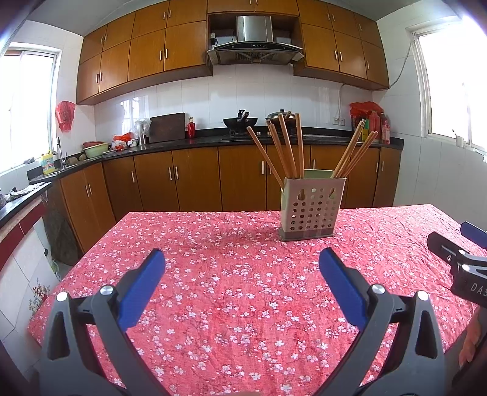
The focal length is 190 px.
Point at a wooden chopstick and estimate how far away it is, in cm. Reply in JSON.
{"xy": [342, 164], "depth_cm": 33.8}
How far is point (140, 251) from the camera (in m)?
0.372
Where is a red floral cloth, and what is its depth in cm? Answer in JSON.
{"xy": [242, 311], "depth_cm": 24.1}
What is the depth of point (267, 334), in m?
0.200
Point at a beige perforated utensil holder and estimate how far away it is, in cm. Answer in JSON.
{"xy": [312, 199], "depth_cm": 37.3}
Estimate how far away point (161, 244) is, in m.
0.404
